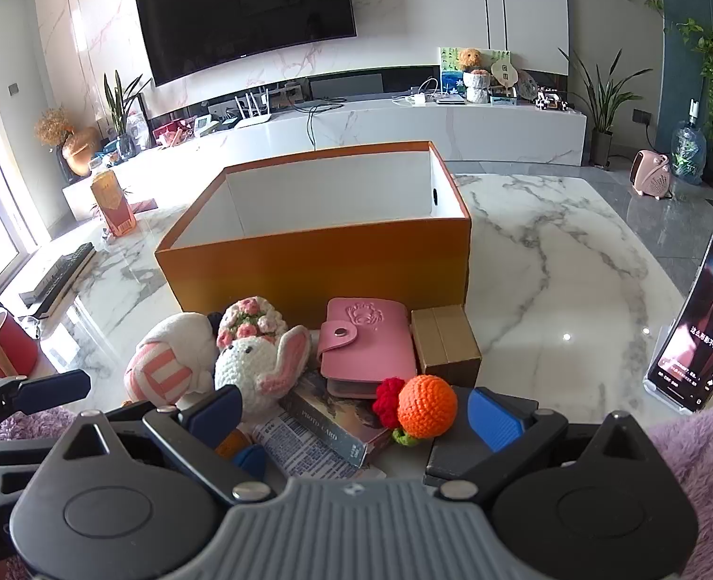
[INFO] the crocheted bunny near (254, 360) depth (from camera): 25.1 centimeters
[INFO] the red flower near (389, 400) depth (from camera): 24.0 centimeters
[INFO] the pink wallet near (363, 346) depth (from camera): 29.8 centimeters
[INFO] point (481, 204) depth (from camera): 56.9 centimeters
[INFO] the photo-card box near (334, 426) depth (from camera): 24.5 centimeters
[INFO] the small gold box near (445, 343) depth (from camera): 27.8 centimeters
